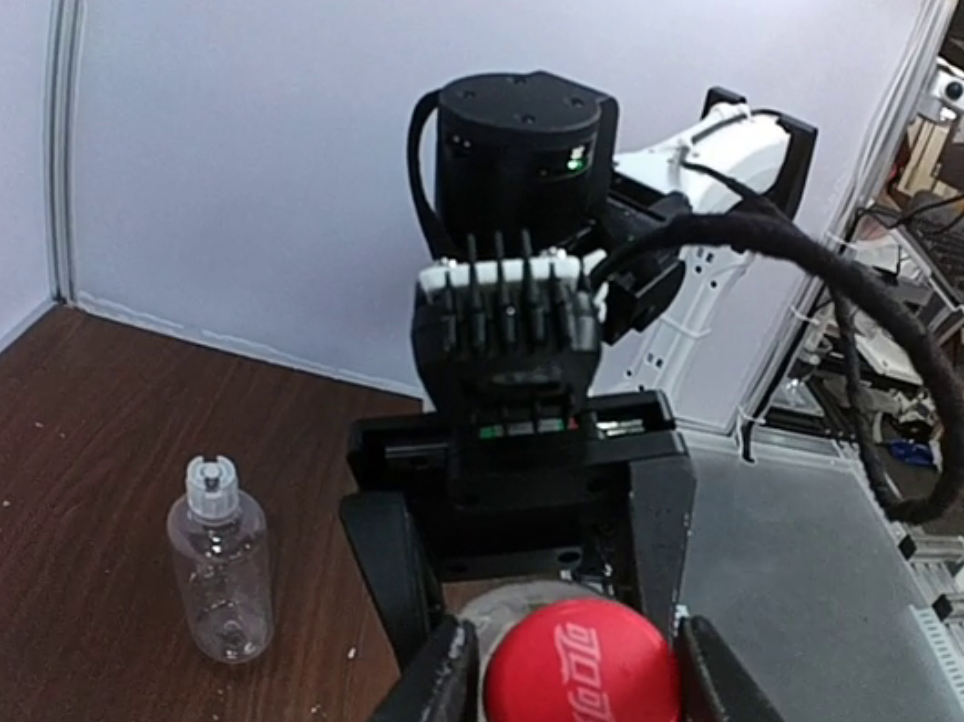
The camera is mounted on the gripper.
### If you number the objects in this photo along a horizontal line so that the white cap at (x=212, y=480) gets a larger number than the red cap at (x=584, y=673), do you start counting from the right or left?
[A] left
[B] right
B

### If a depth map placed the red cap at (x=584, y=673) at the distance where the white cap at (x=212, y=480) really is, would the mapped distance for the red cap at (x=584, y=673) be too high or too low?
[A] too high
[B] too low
A

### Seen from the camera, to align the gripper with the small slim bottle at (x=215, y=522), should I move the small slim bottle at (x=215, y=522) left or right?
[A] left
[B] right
B

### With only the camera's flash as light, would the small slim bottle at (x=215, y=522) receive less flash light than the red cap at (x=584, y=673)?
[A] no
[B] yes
B

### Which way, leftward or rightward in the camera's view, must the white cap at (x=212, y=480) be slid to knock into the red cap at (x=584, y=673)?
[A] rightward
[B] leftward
A

